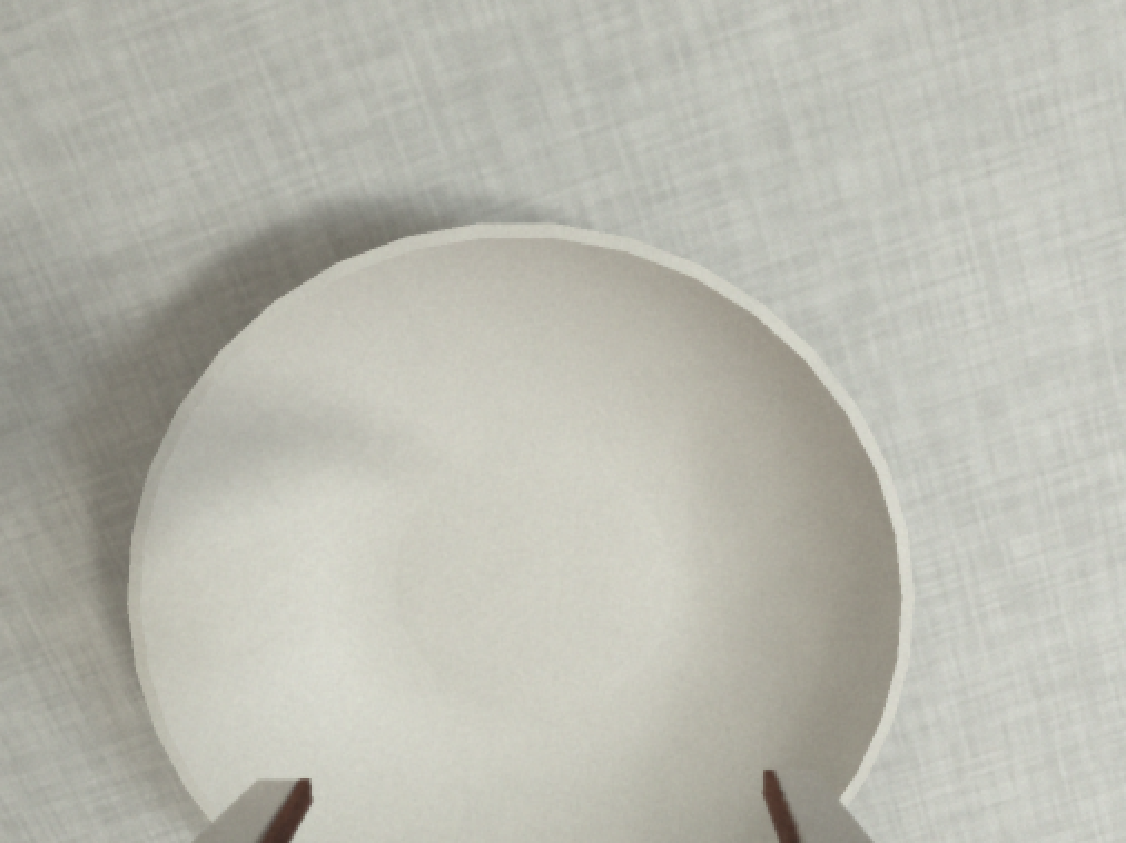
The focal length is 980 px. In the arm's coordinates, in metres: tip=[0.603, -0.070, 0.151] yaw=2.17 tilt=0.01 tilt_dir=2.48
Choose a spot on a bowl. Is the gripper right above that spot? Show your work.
Bowl: at (519, 586)
Going straight down, the gripper lands at: (559, 561)
Gap right in the picture ~ -0.011 m
Gap up in the picture ~ -0.007 m
Picture right, in the arm's axes = (cos(yaw), sin(yaw)) = (cos(2.17), sin(2.17)) = (-0.564, 0.826)
Picture up, in the arm's axes = (-sin(yaw), cos(yaw)) = (-0.826, -0.564)
Move = gap right * picture right + gap up * picture up = -0.011 * (-0.564, 0.826) + (-0.007) * (-0.826, -0.564) = (0.012, -0.005) m
Target = tip + move = (0.603, -0.070) + (0.012, -0.005) = (0.615, -0.075) m
Distance to move = sqrt(0.012**2 + (-0.005)**2) = 0.013 m
Lined up (within 0.02 m)? 0.013 < 0.02, so yes
